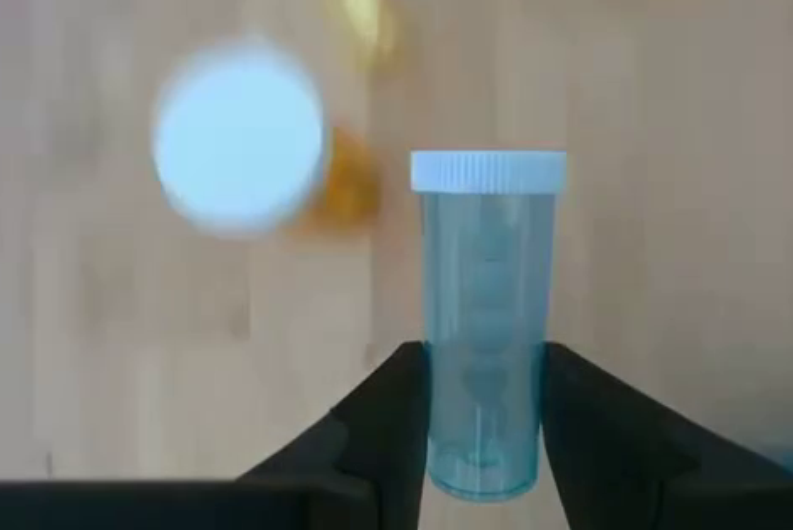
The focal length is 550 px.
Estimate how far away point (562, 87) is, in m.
0.18
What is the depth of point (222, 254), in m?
0.20
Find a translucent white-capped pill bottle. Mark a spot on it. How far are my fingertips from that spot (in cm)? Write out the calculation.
Where the fingertips would meet: at (486, 370), depth ≈ 11.0 cm
Translucent white-capped pill bottle: at (486, 320), depth ≈ 9.4 cm
Forward = object depth − fingertip depth = 9.4 − 11.0 = -1.6 cm
Right of the fingertips ≈ -0.1 cm
Down from the fingertips ≈ -1.1 cm
Straight-line distance = √(forward² + right² + down²) = √((-1.6)² + (-0.1)² + (-1.1)²) = 1.9 cm
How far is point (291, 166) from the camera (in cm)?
13.0
